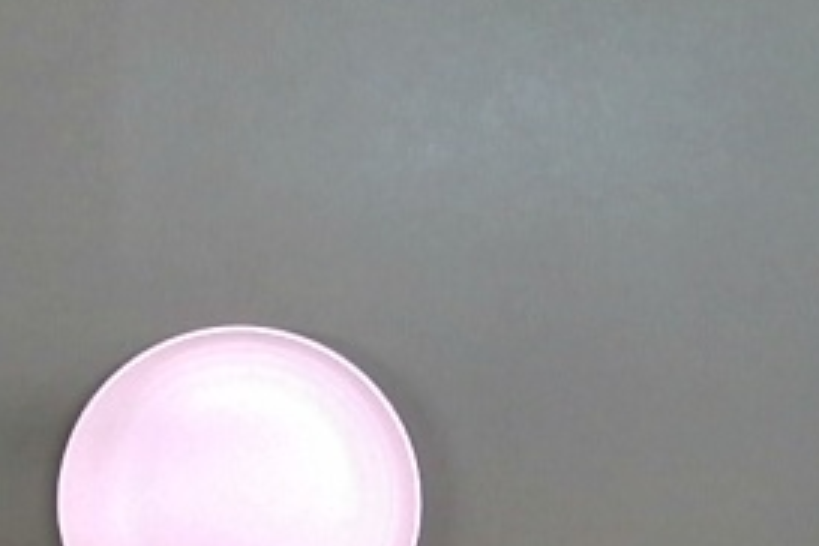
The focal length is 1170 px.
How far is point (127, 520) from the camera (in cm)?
64.5
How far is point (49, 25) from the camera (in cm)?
61.6
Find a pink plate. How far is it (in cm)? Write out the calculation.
Pixel: (235, 472)
Endpoints: (58, 504), (418, 504)
Size in the image = 418 - 58 = 360 px
Real size ≈ 19.6 cm
Distance = focal length × real size / size in the image = 1170 × 19.6 / 360 = 63.7 cm
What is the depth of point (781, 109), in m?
0.64
